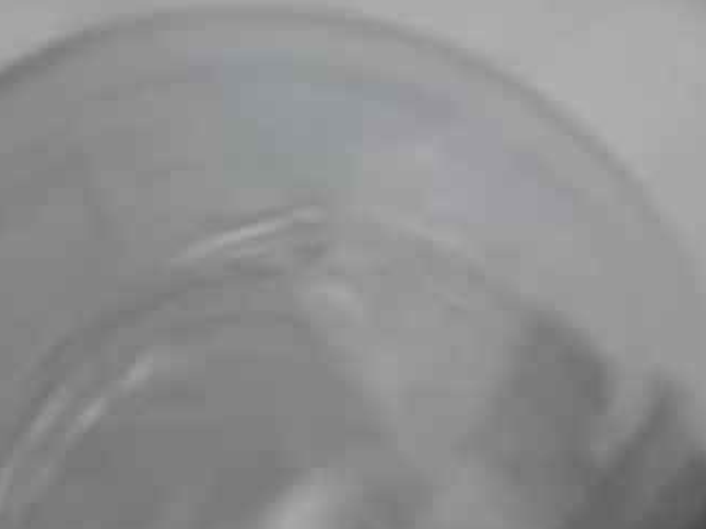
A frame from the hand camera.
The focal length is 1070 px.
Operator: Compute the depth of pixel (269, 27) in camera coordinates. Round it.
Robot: About 0.27 m.
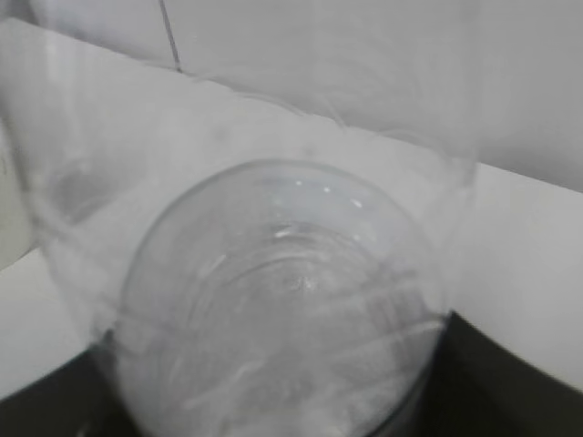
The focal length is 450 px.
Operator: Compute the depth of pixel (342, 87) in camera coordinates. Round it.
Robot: About 0.34 m.
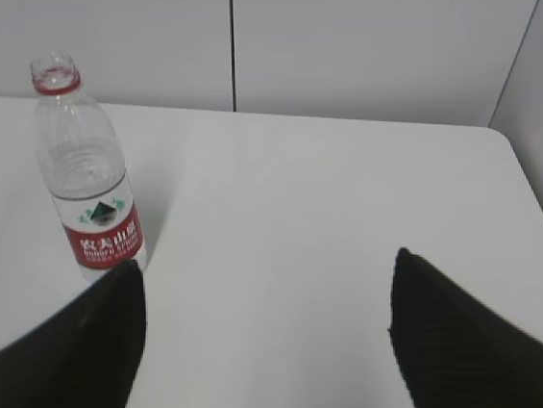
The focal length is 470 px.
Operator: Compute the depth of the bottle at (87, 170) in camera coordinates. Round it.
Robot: About 0.37 m.
